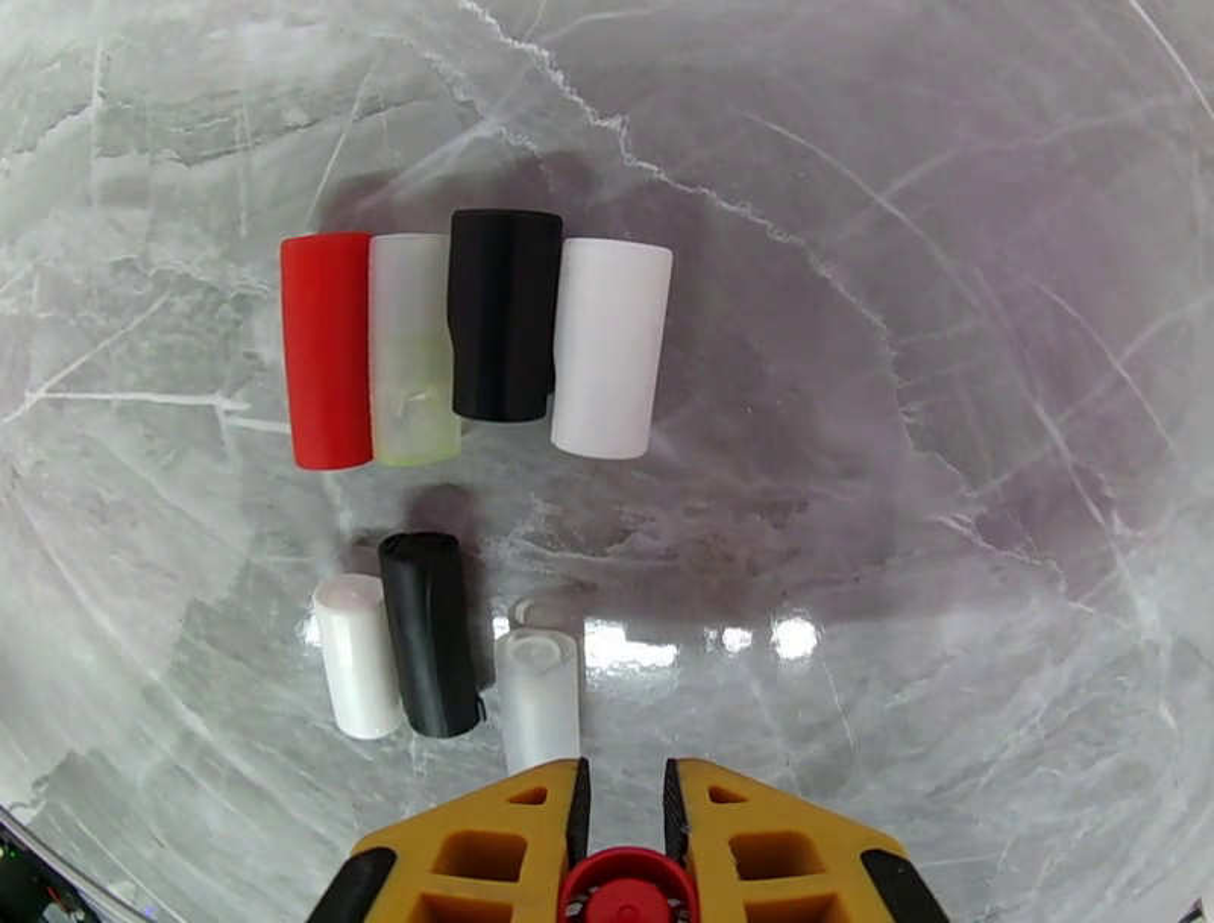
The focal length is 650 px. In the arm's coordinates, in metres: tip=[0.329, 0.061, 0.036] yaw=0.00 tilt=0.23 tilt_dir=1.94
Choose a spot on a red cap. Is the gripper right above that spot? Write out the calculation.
Red cap: at (630, 894)
Where the gripper would land: (648, 677)
Gap right in the picture ≈ 0.001 m
Gap up in the picture ≈ 0.009 m (measured parallel to the ground, though from here the point appears below the landing spot)
Picture right, in the arm's axes = (cos(yaw), sin(yaw)) = (cos(0.00), sin(0.00)) = (1.000, 0.000)
Picture up, in the arm's axes = (-sin(yaw), cos(yaw)) = (0.000, 1.000)
Move = gap right × picture right + gap up × picture up = 0.001 × (1.000, 0.000) + 0.009 × (0.000, 1.000) = (0.001, 0.009) m
New position = tip + move = (0.329, 0.061) + (0.001, 0.009) = (0.330, 0.070) m
Distance to move = √(0.001² + 0.009²) = 0.009 m
Lined up (within 0.02 m)? 0.009 < 0.02, so yes
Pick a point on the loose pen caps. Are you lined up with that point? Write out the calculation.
Loose pen caps: at (501, 311)
Where the gripper would land: (648, 677)
Gap right in the picture ≈ -0.021 m
Gap up in the picture ≈ 0.069 m
Picture right, in the arm's axes = (cos(yaw), sin(yaw)) = (cos(0.00), sin(0.00)) = (1.000, 0.000)
Picture up, in the arm's axes = (-sin(yaw), cos(yaw)) = (0.000, 1.000)
Move = gap right × picture right + gap up × picture up = -0.021 × (1.000, 0.000) + 0.069 × (0.000, 1.000) = (-0.021, 0.069) m
New position = tip + move = (0.329, 0.061) + (-0.021, 0.069) = (0.308, 0.130) m
Distance to move = √((-0.021)² + 0.069²) = 0.072 m
Lined up (within 0.02 m)? 0.072 ≥ 0.02, so no
